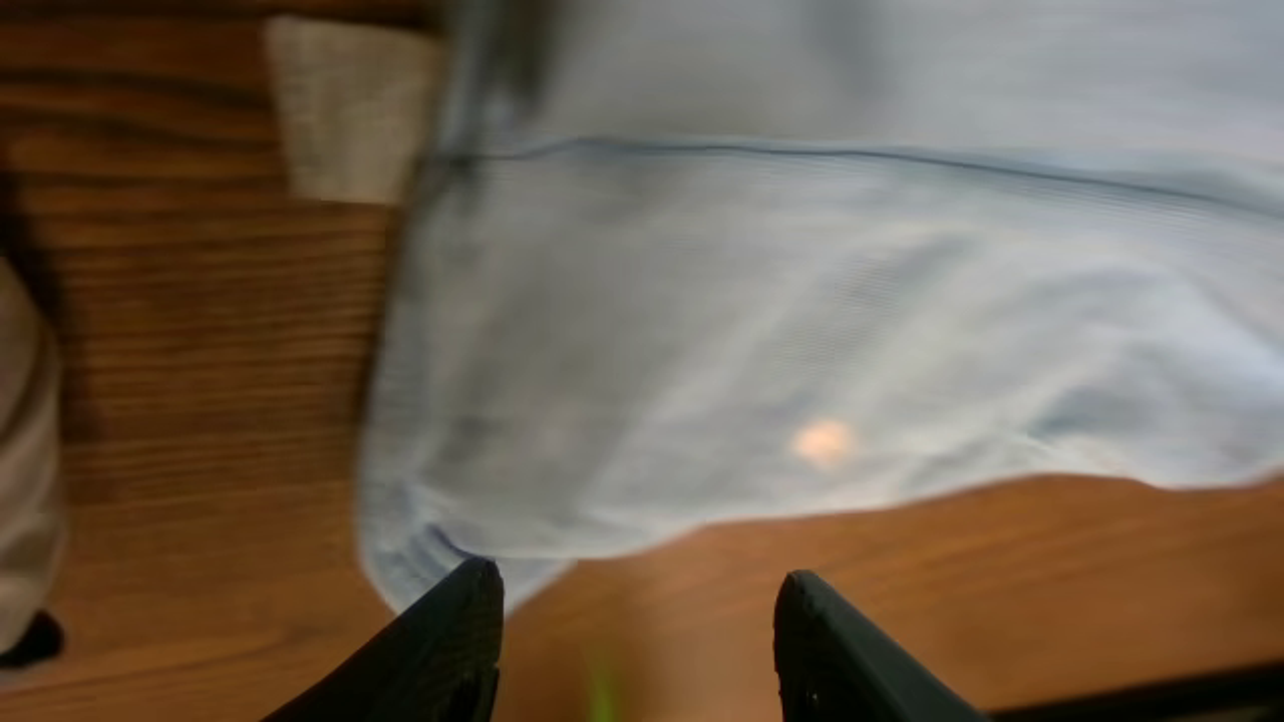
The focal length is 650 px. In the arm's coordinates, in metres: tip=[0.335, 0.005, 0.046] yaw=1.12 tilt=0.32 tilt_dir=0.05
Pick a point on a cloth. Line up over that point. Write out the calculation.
Cloth: pixel (845, 257)
Spot straight below the gripper: (601, 354)
Gap right in the image ≈ 0.048 m
Gap up in the image ≈ 0.020 m
Image right, in the arm's axes = (cos(yaw), sin(yaw)) = (cos(1.12), sin(1.12)) = (0.436, 0.900)
Image up, in the arm's axes = (-sin(yaw), cos(yaw)) = (-0.900, 0.436)
Move = gap right · image right + gap up · image up = 0.048 · (0.436, 0.900) + 0.020 · (-0.900, 0.436) = (0.003, 0.052) m
Goal = tip + move = (0.335, 0.005) + (0.003, 0.052) = (0.338, 0.057) m
Distance to move = √(0.003² + 0.052²) = 0.052 m
Lined up to begin with (within 0.02 m)? 0.052 ≥ 0.02, so no
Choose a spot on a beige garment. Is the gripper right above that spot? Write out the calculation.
Beige garment: pixel (37, 500)
Spot straight below the gripper: (601, 354)
Gap right in the image ≈ -0.093 m
Gap up in the image ≈ 0.004 m
Image right, in the arm's axes = (cos(yaw), sin(yaw)) = (cos(1.12), sin(1.12)) = (0.436, 0.900)
Image up, in the arm's axes = (-sin(yaw), cos(yaw)) = (-0.900, 0.436)
Move = gap right · image right + gap up · image up = -0.093 · (0.436, 0.900) + 0.004 · (-0.900, 0.436) = (-0.044, -0.082) m
Goal = tip + move = (0.335, 0.005) + (-0.044, -0.082) = (0.291, -0.077) m
Distance to move = √((-0.044)² + (-0.082)²) = 0.093 m
Lined up (within 0.02 m)? 0.093 ≥ 0.02, so no
